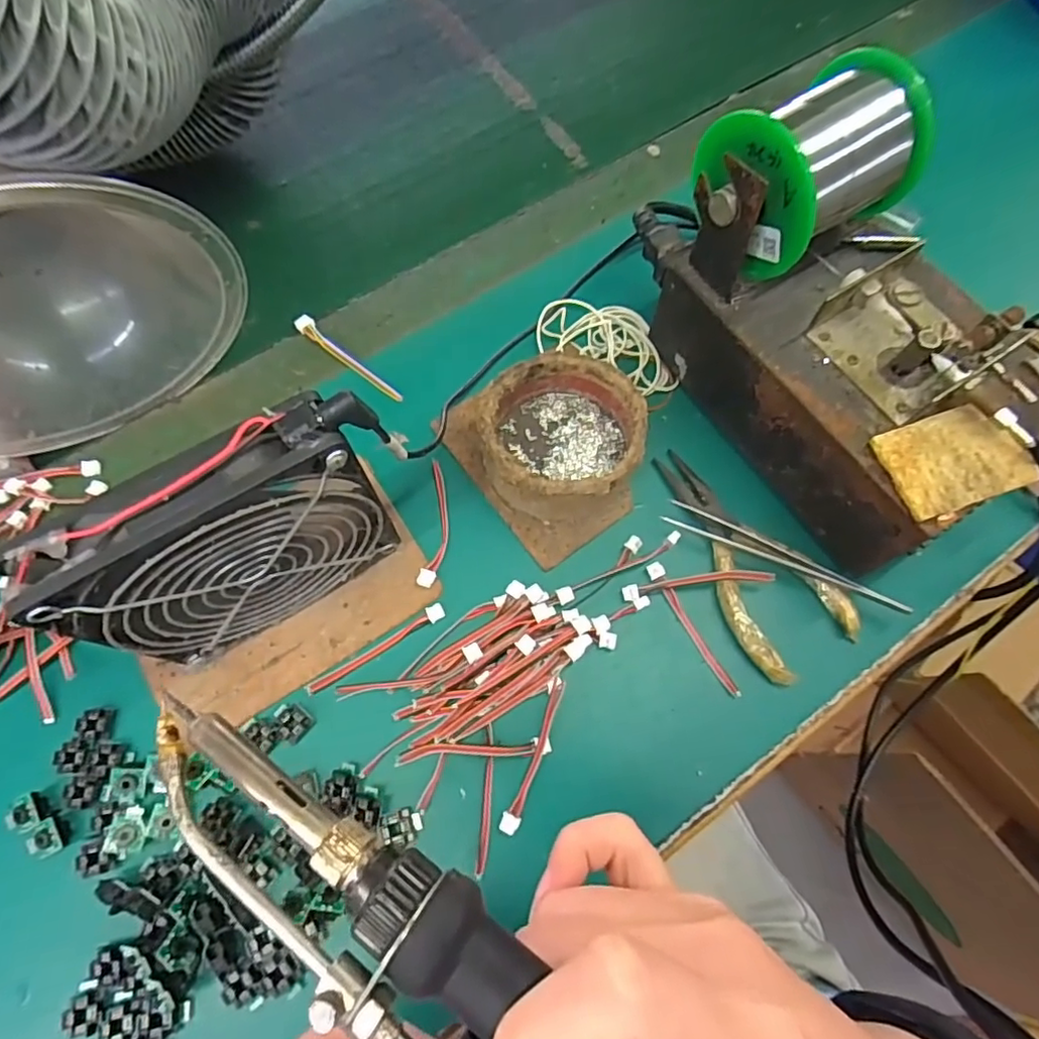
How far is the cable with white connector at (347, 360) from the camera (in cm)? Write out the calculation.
Edges: (297, 317), (399, 403)
True size across the view ≈ 8.0 cm
Size in pixels = sqrt((399 - 297)^2 + (403 - 317)^2) = 133 px
Focal length ≈ 610 px
Distance from the camera = focal length * true size / size in pixels = 610 * 8.0 / 133 = 36.7 cm
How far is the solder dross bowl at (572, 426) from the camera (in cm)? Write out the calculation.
Edges: (477, 427), (648, 427)
True size across the view ≈ 9.1 cm
Size in pixels = 648 - 477 = 171 px
Distance from the camera = focal length * true size / size in pixels = 610 * 9.1 / 171 = 32.5 cm
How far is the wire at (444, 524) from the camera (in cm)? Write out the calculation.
Edges: (439, 462), (423, 586)
True size across the view ≈ 6.7 cm
Size in pixels = sqrt((439 - 423)^2 + (586 - 462)^2) = 125 px
Distance from the camera = focal length * true size / size in pixels = 610 * 6.7 / 125 = 32.7 cm
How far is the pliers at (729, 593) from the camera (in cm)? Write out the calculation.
Edges: (653, 465), (793, 677)
True size across the view ≈ 13.5 cm
Size in pixels = sqrt((793 - 653)^2 + (677 - 465)^2) = 254 px
Distance from the camera = focal length * true size / size in pixels = 610 * 13.5 / 254 = 32.4 cm
